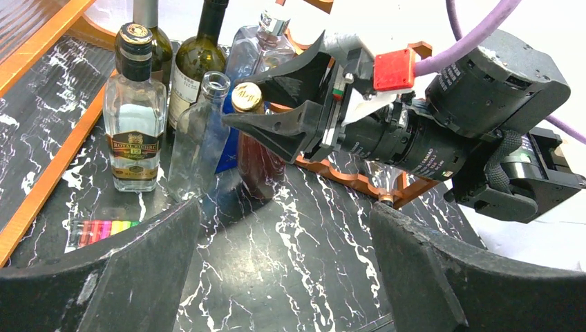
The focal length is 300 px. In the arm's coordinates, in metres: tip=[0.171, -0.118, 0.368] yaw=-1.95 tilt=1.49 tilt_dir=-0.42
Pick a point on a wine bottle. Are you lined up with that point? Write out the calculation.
Wine bottle: at (200, 58)
Spot straight below the gripper: (186, 312)
Offset right in the picture ≈ -0.061 m (measured in the arm's xy plane; from this camera angle, the point appears right of the landing spot)
Offset up in the picture ≈ 0.288 m
Picture right, in the arm's axes = (cos(yaw), sin(yaw)) = (cos(-1.95), sin(-1.95)) = (-0.370, -0.929)
Picture up, in the arm's axes = (-sin(yaw), cos(yaw)) = (0.929, -0.370)
Move = offset right * picture right + offset up * picture up = -0.061 * (-0.370, -0.929) + 0.288 * (0.929, -0.370) = (0.290, -0.050) m
New position = tip + move = (0.171, -0.118) + (0.290, -0.050) = (0.461, -0.168) m
Length of the move = sqrt(0.290^2 + (-0.050)^2) = 0.294 m
Lined up (within 0.02 m)? 0.294 >= 0.02, so no
